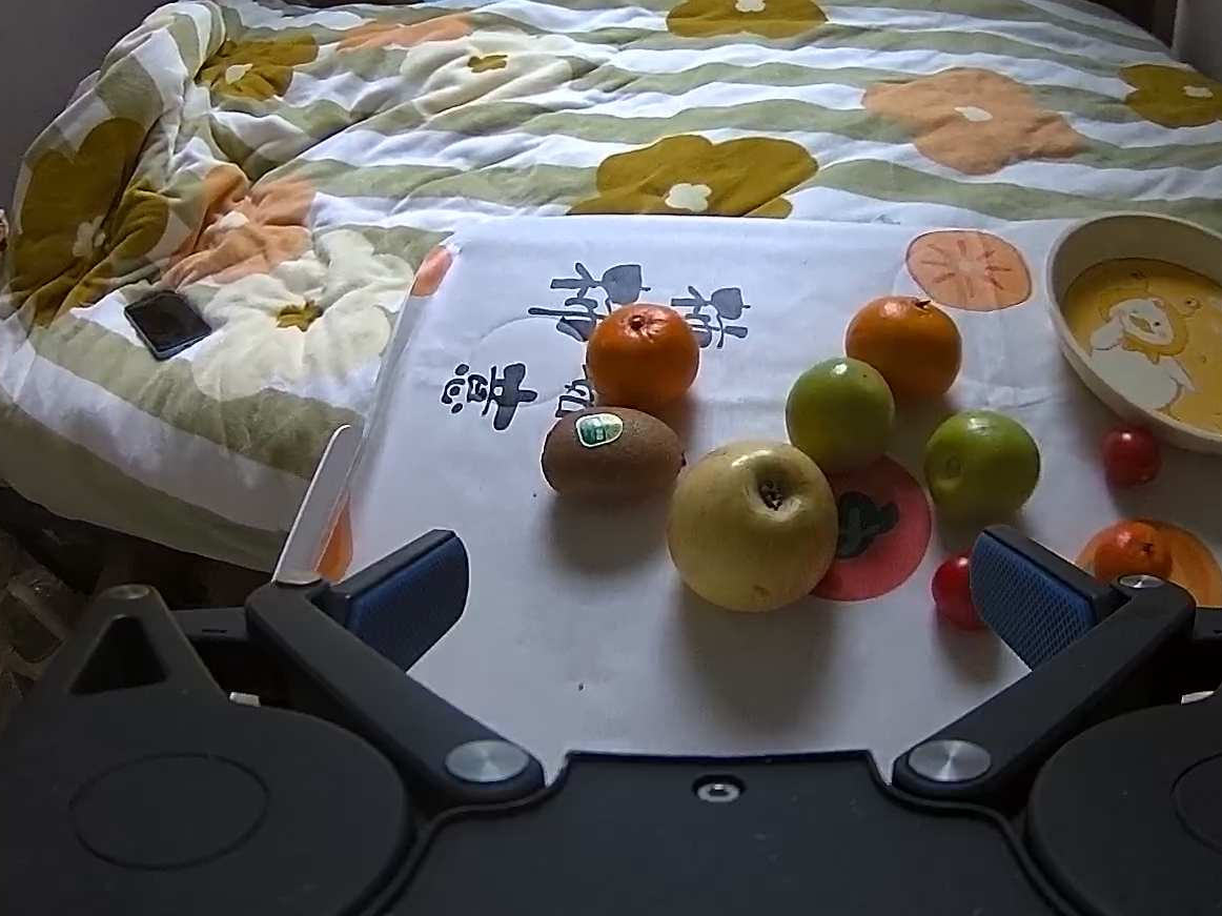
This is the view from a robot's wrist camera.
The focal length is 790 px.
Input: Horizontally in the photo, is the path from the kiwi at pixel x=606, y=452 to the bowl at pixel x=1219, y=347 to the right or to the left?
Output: right
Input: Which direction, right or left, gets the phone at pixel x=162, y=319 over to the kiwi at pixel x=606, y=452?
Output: right
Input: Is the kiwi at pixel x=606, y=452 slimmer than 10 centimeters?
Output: yep
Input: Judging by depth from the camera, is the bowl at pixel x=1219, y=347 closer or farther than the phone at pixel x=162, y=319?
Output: closer
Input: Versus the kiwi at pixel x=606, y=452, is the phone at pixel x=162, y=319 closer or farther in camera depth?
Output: farther
